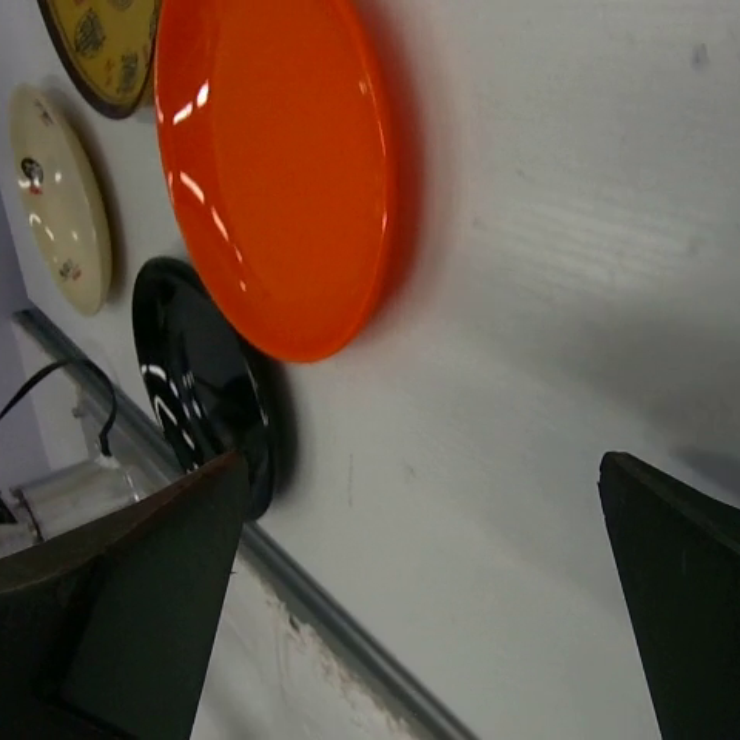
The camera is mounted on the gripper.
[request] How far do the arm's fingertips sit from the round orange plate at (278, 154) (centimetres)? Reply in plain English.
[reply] Close to 14.2 cm.
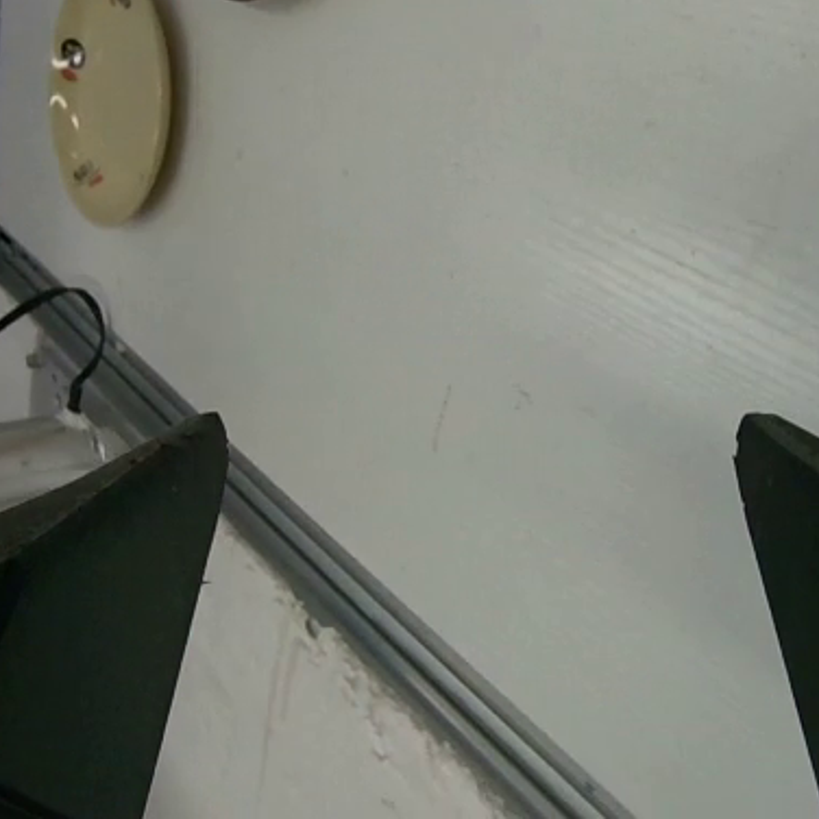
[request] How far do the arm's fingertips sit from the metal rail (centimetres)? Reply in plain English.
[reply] Close to 42.4 cm.
